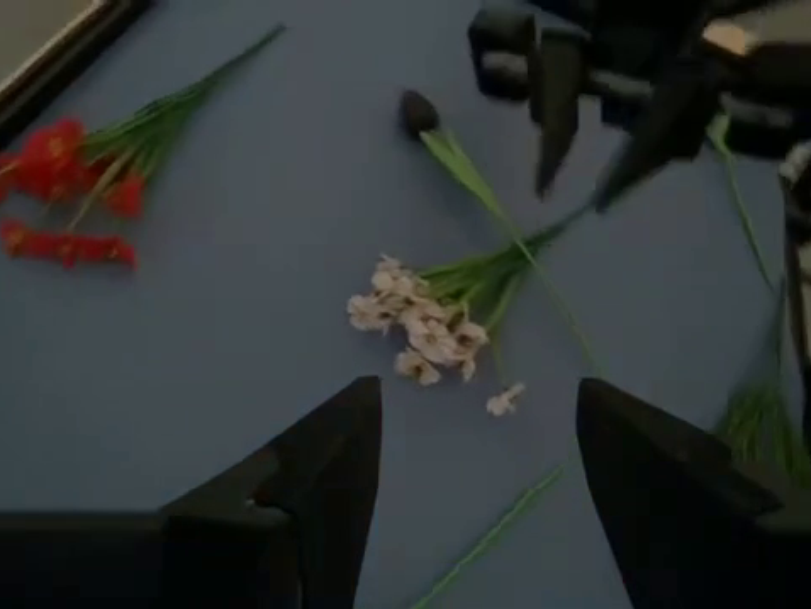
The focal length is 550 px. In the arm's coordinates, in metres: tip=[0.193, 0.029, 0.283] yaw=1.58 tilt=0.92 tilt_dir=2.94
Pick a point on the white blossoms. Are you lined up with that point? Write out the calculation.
White blossoms: at (419, 326)
Spot straight below the gripper: (335, 567)
Offset right in the picture ≈ 0.042 m
Offset up in the picture ≈ 0.159 m
Picture right, in the arm's axes = (cos(yaw), sin(yaw)) = (cos(1.58), sin(1.58)) = (-0.009, 1.000)
Picture up, in the arm's axes = (-sin(yaw), cos(yaw)) = (-1.000, -0.009)
Move = offset right · picture right + offset up · picture up = 0.042 · (-0.009, 1.000) + 0.159 · (-1.000, -0.009) = (-0.159, 0.041) m
New position = tip + move = (0.193, 0.029) + (-0.159, 0.041) = (0.034, 0.070) m
Distance to move = √((-0.159)² + 0.041²) = 0.164 m
Lined up (within 0.02 m)? 0.164 ≥ 0.02, so no
